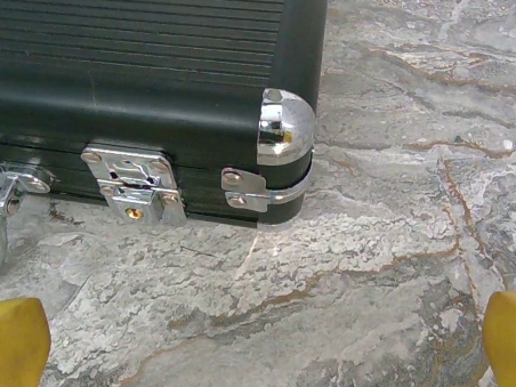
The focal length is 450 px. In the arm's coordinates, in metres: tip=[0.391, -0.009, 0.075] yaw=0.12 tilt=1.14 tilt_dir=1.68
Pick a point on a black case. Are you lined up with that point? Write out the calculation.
Black case: pixel (81, 11)
Going straight down, the gripper lands at: (267, 382)
Error right in the image ≈ -0.059 m
Error up in the image ≈ 0.096 m
Image right, in the arm's axes = (cos(yaw), sin(yaw)) = (cos(0.12), sin(0.12)) = (0.993, 0.120)
Image up, in the arm's axes = (-sin(yaw), cos(yaw)) = (-0.120, 0.993)
Move = error right · image right + error up · image up = -0.059 · (0.993, 0.120) + 0.096 · (-0.120, 0.993) = (-0.070, 0.088) m
Target = tip + move = (0.391, -0.009) + (-0.070, 0.088) = (0.321, 0.079) m
Distance to move = √((-0.070)² + 0.088²) = 0.112 m
Lined up (within 0.02 m)? 0.112 ≥ 0.02, so no
